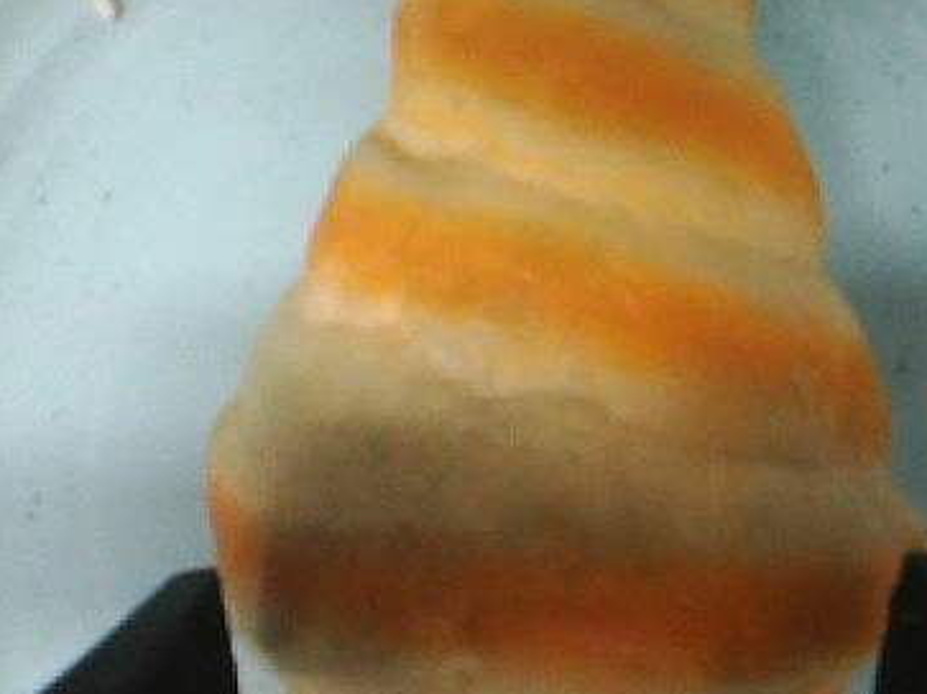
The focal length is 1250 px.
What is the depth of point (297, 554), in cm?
12.2
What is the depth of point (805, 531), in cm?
12.7
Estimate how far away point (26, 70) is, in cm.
15.5
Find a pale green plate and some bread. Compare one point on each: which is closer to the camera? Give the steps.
Pale green plate: at (29, 210), depth: about 15.7 cm
Bread: at (568, 524), depth: about 12.1 cm
Comparison: 12.1 < 15.7
Answer: bread
